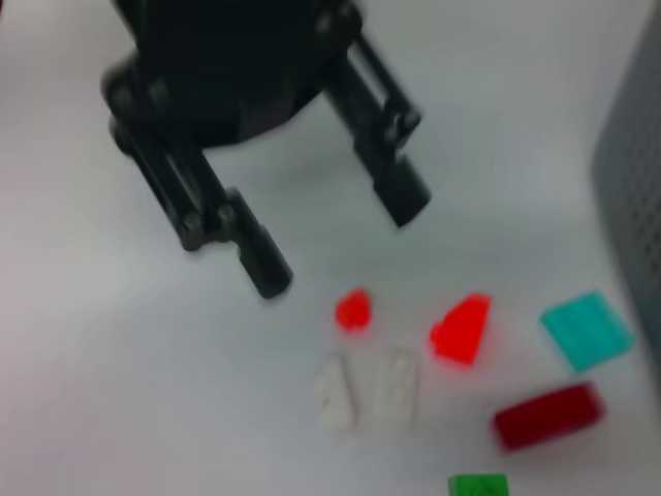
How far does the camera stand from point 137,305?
311 millimetres

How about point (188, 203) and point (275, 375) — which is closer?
point (188, 203)

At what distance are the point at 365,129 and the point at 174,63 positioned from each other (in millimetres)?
64

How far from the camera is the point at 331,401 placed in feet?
0.931

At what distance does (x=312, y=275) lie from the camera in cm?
31.8

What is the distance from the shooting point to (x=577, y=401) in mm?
271

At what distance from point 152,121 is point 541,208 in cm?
23.0

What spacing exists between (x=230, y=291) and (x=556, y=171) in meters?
0.191

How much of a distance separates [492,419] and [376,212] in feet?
0.407

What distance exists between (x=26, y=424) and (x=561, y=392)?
23.5cm

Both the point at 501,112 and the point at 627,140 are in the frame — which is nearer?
the point at 627,140

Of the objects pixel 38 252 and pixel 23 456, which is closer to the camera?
pixel 23 456

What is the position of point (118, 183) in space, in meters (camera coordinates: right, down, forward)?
(-0.122, -0.038, 0.351)

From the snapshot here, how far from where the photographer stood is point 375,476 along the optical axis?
26.7 centimetres

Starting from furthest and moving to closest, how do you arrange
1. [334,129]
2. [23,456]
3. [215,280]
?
1. [334,129]
2. [215,280]
3. [23,456]

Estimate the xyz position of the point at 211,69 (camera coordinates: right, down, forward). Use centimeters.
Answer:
(-3.5, -5.0, 17.4)

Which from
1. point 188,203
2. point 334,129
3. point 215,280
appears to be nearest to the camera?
point 188,203

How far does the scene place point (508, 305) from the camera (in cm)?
30.9

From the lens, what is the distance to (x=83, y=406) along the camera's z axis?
0.934 ft

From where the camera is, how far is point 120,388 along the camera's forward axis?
0.289 metres

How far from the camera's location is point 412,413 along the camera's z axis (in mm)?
280

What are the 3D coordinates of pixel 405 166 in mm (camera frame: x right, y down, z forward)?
(23, -28, 209)

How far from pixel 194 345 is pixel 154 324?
0.077 ft
